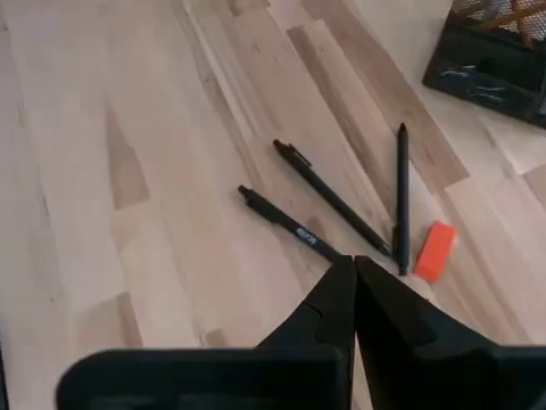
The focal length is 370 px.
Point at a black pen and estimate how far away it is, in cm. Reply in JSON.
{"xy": [289, 153], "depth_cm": 32.7}
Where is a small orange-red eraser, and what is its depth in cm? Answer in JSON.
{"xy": [441, 235], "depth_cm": 30.9}
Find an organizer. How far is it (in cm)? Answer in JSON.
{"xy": [494, 63], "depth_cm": 36.6}
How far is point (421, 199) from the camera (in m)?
0.325
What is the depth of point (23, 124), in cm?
33.5
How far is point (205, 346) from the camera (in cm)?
27.3
